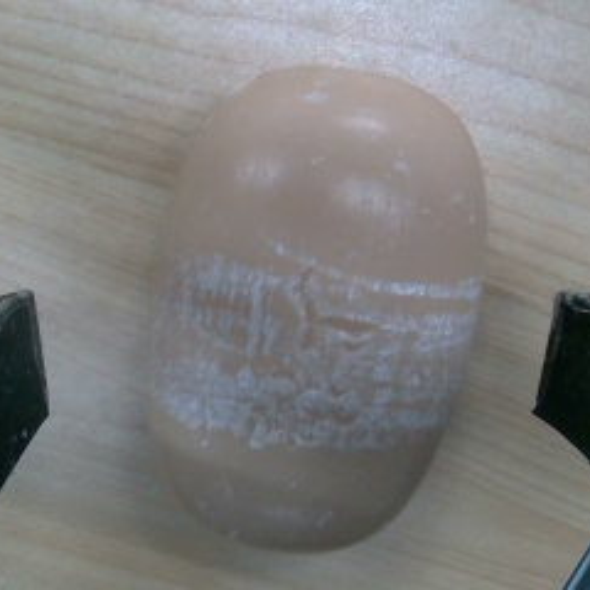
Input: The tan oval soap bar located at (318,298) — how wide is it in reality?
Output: 2.1 inches
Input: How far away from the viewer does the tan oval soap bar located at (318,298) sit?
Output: 3.3 inches
